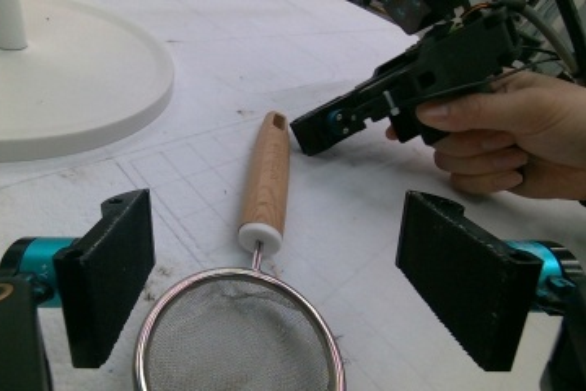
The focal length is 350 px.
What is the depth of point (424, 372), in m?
0.14
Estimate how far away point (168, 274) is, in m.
0.15
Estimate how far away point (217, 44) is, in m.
0.34
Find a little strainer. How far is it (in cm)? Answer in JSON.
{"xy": [236, 336], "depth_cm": 13.6}
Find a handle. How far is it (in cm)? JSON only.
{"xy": [262, 219], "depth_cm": 15.8}
